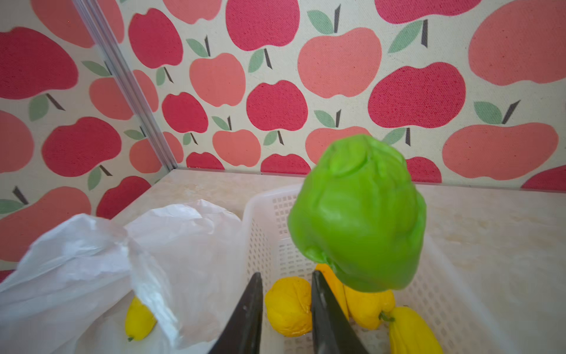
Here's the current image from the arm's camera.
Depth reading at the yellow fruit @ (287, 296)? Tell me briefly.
Maybe 265 mm.
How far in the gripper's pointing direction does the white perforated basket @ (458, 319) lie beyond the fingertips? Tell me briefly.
60 mm ahead.
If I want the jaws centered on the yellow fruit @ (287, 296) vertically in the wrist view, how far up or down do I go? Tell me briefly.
You need 176 mm down.
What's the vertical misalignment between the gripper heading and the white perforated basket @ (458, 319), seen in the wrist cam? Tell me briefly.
Move 148 mm down.
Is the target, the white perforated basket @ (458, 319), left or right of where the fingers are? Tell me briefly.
For the white perforated basket @ (458, 319), it's right.
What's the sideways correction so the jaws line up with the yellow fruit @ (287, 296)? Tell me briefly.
It comes to 6 mm to the right.
